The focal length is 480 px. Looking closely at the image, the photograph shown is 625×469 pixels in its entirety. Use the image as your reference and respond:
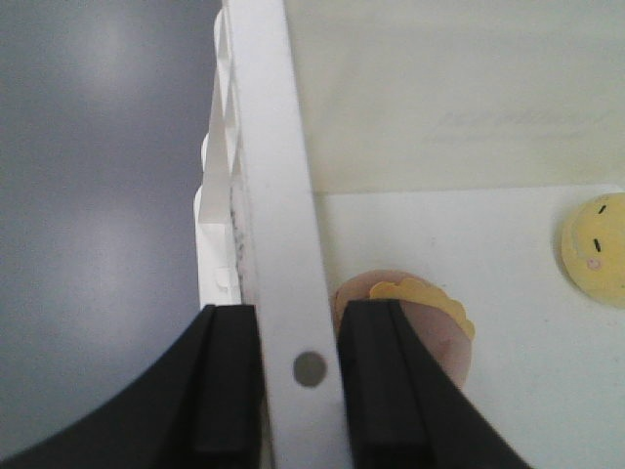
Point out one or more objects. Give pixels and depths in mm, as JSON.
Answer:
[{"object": "yellow cap", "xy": [603, 249], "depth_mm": 348}]

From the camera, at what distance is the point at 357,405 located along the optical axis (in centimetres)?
7.7

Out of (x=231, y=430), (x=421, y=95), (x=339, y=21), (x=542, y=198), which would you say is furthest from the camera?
(x=542, y=198)

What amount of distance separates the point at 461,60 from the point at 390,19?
0.212 feet

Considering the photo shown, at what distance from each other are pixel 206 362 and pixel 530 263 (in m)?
0.351

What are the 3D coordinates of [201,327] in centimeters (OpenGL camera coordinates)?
(-2.0, -2.3, -9.6)

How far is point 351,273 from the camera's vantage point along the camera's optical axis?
34.4 centimetres

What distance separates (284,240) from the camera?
9.1cm

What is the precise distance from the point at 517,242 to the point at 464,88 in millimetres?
175

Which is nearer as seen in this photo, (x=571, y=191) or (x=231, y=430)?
(x=231, y=430)

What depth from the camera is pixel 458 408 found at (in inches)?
2.95

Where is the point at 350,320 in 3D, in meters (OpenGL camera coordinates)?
(0.010, -0.021, -0.094)

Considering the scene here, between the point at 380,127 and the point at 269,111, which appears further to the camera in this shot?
the point at 380,127

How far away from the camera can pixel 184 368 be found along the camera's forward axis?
0.269ft

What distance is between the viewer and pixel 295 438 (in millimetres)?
79

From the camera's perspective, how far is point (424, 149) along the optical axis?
0.317 m

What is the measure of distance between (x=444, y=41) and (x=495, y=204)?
0.212 meters

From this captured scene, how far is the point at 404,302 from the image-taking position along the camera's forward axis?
11.22 inches
